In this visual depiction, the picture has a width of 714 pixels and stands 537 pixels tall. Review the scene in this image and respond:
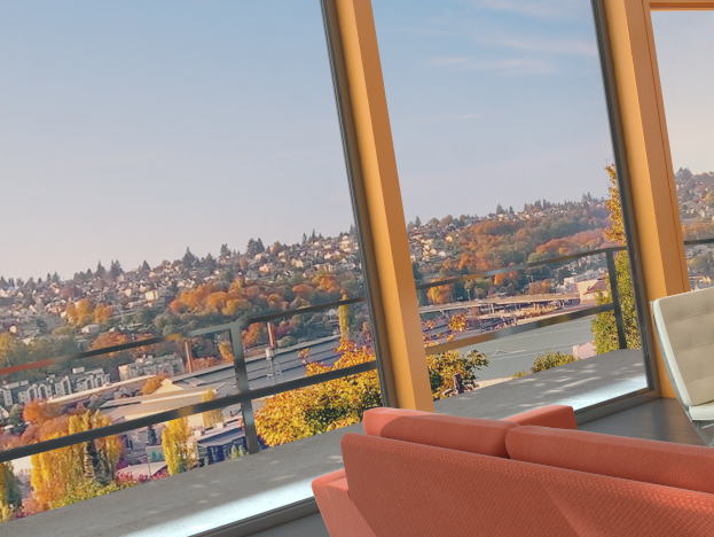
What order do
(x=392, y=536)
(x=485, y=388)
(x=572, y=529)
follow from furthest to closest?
(x=485, y=388), (x=392, y=536), (x=572, y=529)

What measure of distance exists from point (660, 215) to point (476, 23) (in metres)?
1.67

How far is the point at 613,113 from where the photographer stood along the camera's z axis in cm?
627

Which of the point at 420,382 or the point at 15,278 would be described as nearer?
the point at 15,278

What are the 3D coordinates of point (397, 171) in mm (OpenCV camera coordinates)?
(208, -500, 5238)

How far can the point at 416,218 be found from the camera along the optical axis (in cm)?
552

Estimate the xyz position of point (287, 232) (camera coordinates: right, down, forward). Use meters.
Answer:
(-0.35, -0.18, 5.13)

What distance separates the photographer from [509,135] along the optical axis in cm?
587

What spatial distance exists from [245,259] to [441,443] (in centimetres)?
263

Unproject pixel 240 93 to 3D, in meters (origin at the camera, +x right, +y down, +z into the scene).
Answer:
(-0.57, -0.86, 5.03)

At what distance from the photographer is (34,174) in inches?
179

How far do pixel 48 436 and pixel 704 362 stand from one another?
2.91 meters

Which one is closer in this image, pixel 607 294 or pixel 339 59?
pixel 339 59

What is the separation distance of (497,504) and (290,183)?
10.2 feet

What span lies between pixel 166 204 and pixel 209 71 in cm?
69

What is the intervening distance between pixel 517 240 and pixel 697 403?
1.72 metres

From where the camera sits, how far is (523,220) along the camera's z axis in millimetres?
5894

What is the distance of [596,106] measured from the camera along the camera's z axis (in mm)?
6236

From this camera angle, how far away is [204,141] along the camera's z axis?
16.2 feet

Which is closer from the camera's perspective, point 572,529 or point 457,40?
point 572,529

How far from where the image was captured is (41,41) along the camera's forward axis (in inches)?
180

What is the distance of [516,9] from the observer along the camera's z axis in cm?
594

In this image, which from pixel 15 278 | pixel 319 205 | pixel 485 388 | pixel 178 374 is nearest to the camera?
pixel 15 278
